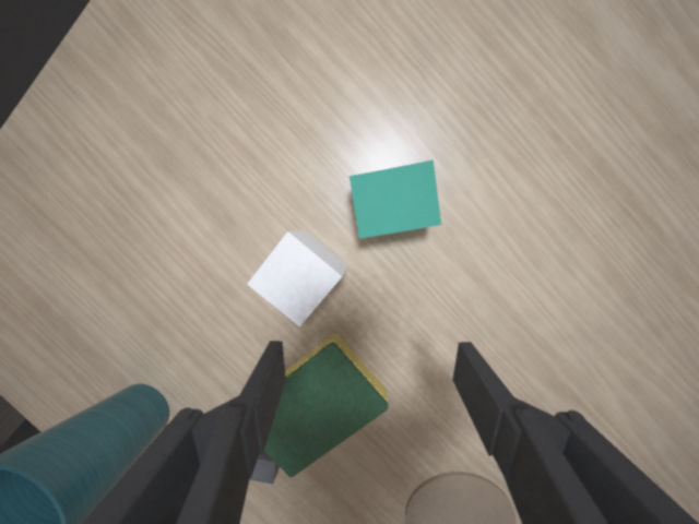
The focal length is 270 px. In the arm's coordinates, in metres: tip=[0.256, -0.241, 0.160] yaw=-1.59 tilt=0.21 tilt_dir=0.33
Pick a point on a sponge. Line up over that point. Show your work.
Sponge: pixel (322, 405)
Going straight down, the gripper lands at: (369, 301)
Gap right in the image ≈ -0.037 m
Gap up in the image ≈ -0.084 m
Image right, in the arm's axes = (cos(yaw), sin(yaw)) = (cos(-1.59), sin(-1.59)) = (-0.019, -1.000)
Image up, in the arm's axes = (-sin(yaw), cos(yaw)) = (1.000, -0.019)
Move = gap right × image right + gap up × image up = -0.037 × (-0.019, -1.000) + (-0.084) × (1.000, -0.019) = (-0.083, 0.039) m
Goal = tip + move = (0.256, -0.241) + (-0.083, 0.039) = (0.173, -0.202) m
Distance to move = √((-0.083)² + 0.039²) = 0.092 m
Lined up before the move (within 0.02 m)? 0.092 ≥ 0.02, so no
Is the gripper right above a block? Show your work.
Block: pixel (297, 275)
Going straight down, the gripper lands at: (369, 301)
Gap right in the image ≈ -0.051 m
Gap up in the image ≈ 0.031 m
Image right, in the arm's axes = (cos(yaw), sin(yaw)) = (cos(-1.59), sin(-1.59)) = (-0.019, -1.000)
Image up, in the arm's axes = (-sin(yaw), cos(yaw)) = (1.000, -0.019)
Move = gap right × image right + gap up × image up = -0.051 × (-0.019, -1.000) + 0.031 × (1.000, -0.019) = (0.032, 0.050) m
Goal = tip + move = (0.256, -0.241) + (0.032, 0.050) = (0.288, -0.191) m
Distance to move = √(0.032² + 0.050²) = 0.059 m
Lined up (within 0.02 m)? 0.059 ≥ 0.02, so no
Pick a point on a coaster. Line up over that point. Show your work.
Coaster: pixel (459, 501)
Going straight down, the gripper lands at: (369, 301)
Gap right in the image ≈ 0.088 m
Gap up in the image ≈ -0.189 m
Image right, in the arm's axes = (cos(yaw), sin(yaw)) = (cos(-1.59), sin(-1.59)) = (-0.019, -1.000)
Image up, in the arm's axes = (-sin(yaw), cos(yaw)) = (1.000, -0.019)
Move = gap right × image right + gap up × image up = 0.088 × (-0.019, -1.000) + (-0.189) × (1.000, -0.019) = (-0.191, -0.084) m
Goal = tip + move = (0.256, -0.241) + (-0.191, -0.084) = (0.065, -0.325) m
Distance to move = √((-0.191)² + (-0.084)²) = 0.209 m
Lined up before the move (within 0.02 m)? 0.209 ≥ 0.02, so no
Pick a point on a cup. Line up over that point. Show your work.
Cup: pixel (79, 459)
Going straight down, the gripper lands at: (369, 301)
Gap right in the image ≈ -0.194 m
Gap up in the image ≈ -0.093 m
Image right, in the arm's axes = (cos(yaw), sin(yaw)) = (cos(-1.59), sin(-1.59)) = (-0.019, -1.000)
Image up, in the arm's axes = (-sin(yaw), cos(yaw)) = (1.000, -0.019)
Move = gap right × image right + gap up × image up = -0.194 × (-0.019, -1.000) + (-0.093) × (1.000, -0.019) = (-0.089, 0.196) m
Goal = tip + move = (0.256, -0.241) + (-0.089, 0.196) = (0.167, -0.045) m
Distance to move = √((-0.089)² + 0.196²) = 0.215 m
Lined up before the move (within 0.02 m)? 0.215 ≥ 0.02, so no
